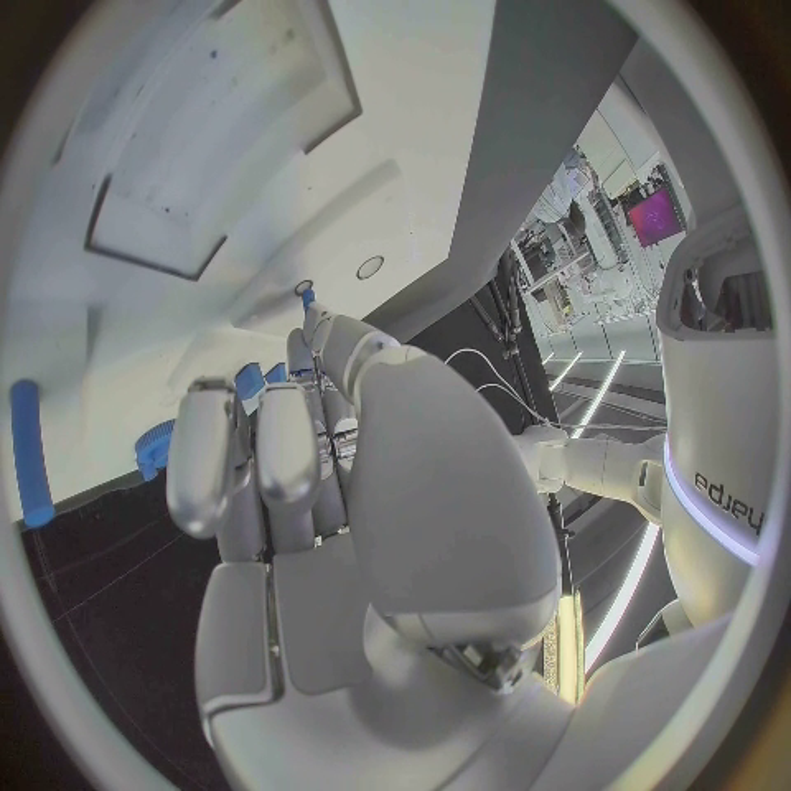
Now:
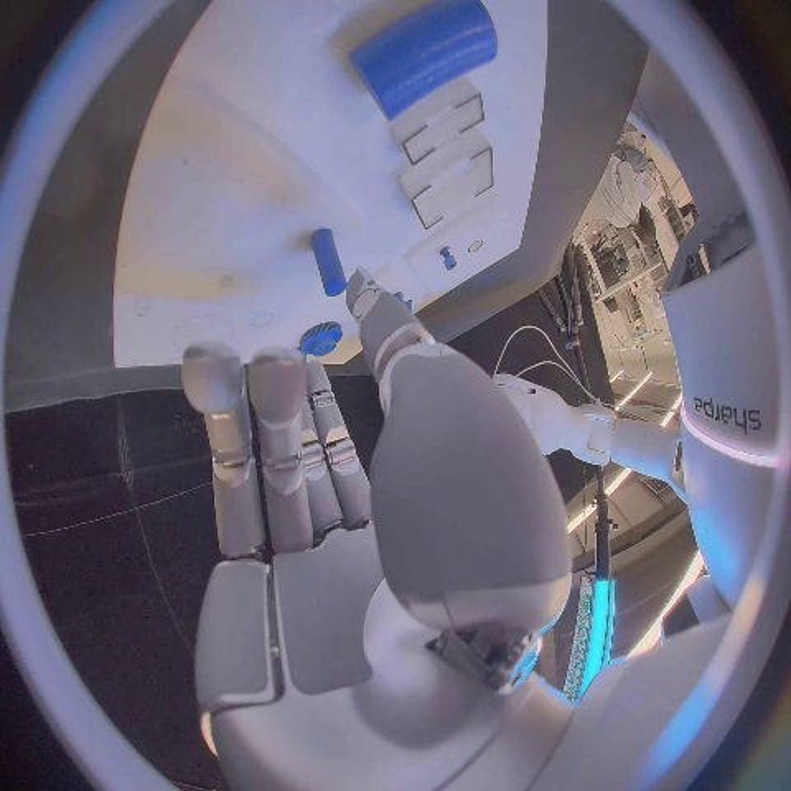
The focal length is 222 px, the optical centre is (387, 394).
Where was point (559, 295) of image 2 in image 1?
[493, 301]
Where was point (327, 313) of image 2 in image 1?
[154, 416]
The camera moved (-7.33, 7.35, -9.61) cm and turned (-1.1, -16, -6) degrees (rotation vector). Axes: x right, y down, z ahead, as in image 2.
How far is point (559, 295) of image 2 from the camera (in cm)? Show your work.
In image 1: (493, 301)
Lens distortion: too large to triangulate
Depth by eye ≈ 65.0 cm
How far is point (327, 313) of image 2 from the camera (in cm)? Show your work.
In image 1: (154, 416)
Lens distortion: too large to triangulate
Depth by eye ≈ 26.2 cm
